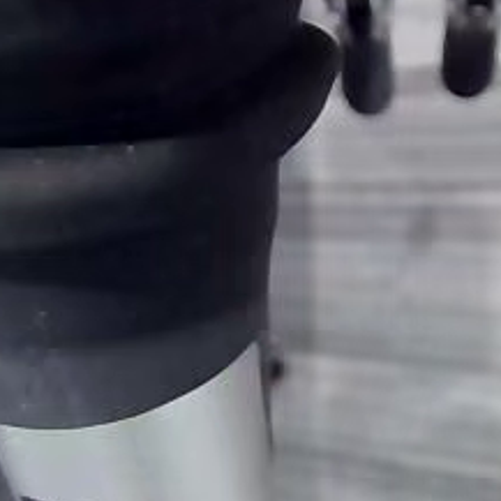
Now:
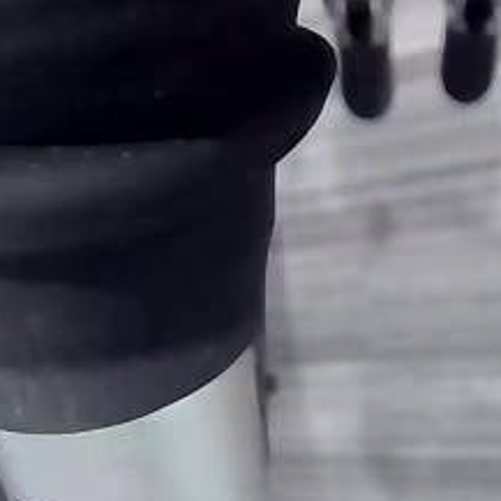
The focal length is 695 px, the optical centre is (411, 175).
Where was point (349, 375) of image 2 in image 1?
[365, 374]
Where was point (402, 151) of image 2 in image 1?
[457, 159]
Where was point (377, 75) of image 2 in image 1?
on the gripper
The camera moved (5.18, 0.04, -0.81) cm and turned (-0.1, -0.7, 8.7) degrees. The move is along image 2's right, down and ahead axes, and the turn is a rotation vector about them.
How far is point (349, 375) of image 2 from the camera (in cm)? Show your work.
In image 1: (365, 374)
Lens distortion: small
Without the rotation = (365, 374) rotated by (0.1, 0.7, -8.7) degrees = (404, 377)
Disparity in x = 404 - 349 = 55 px
Pixels from centre = 404 - 411 = -7 px
Depth = (focal length * move right - pixels from centre * move ahead) / disparity = (695 * 5.18 - (-7) * (-0.81)) / 55 = (3600.1 - 5.67) / 55 = 3594.43 / 55 = 65.4 cm
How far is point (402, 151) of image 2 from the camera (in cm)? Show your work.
In image 1: (457, 159)
Lens distortion: small
Without the rotation = (457, 159) rotated by (0.1, 0.7, -8.7) degrees = (462, 150)
Disparity in x = 462 - 402 = 60 px
Pixels from centre = 462 - 411 = 51 px
Depth = (focal length * move right - pixels from centre * move ahead) / disparity = (695 * 5.18 - 51 * (-0.81)) / 60 = (3600.1 - (-41.31)) / 60 = 3641.41 / 60 = 60.7 cm
